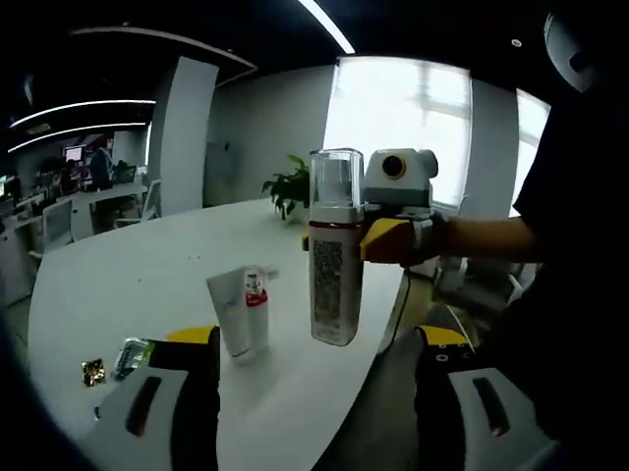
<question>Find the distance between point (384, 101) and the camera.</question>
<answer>~201.6 cm</answer>
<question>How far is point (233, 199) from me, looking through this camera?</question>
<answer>~328.1 cm</answer>
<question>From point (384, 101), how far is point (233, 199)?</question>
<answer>~274.7 cm</answer>
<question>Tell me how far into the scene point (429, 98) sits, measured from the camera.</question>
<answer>~175.4 cm</answer>
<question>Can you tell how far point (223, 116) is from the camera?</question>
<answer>~298.8 cm</answer>
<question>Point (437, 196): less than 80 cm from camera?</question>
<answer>no</answer>
